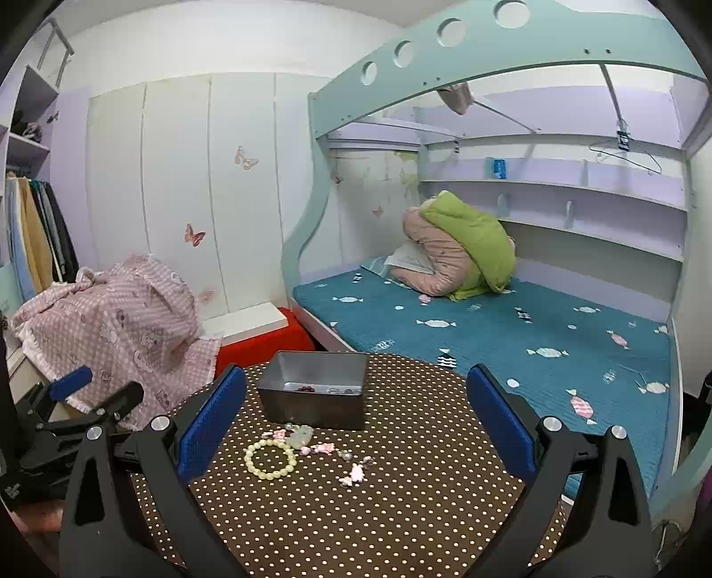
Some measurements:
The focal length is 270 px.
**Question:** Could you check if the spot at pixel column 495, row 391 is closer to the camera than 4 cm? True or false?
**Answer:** false

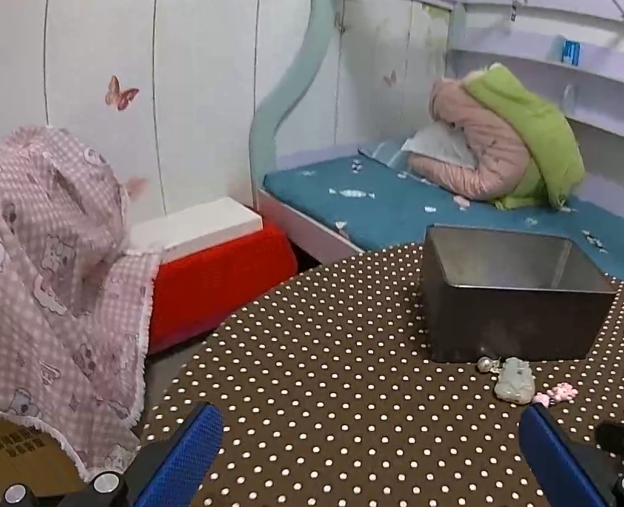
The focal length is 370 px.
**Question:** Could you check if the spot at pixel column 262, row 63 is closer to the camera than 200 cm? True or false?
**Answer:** true

